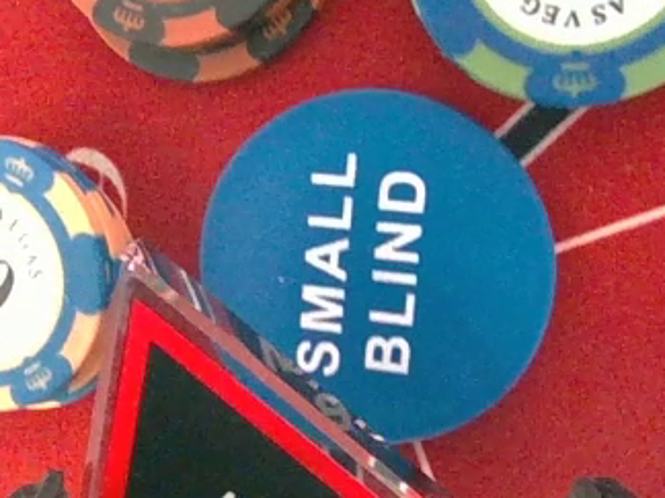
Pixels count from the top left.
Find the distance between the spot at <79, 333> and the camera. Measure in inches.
4.3 inches.

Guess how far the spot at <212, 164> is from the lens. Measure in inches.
4.6 inches.

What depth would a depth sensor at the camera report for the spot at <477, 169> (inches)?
4.1 inches.

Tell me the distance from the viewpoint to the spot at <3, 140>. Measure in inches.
4.3 inches.

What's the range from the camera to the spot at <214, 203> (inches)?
4.4 inches.

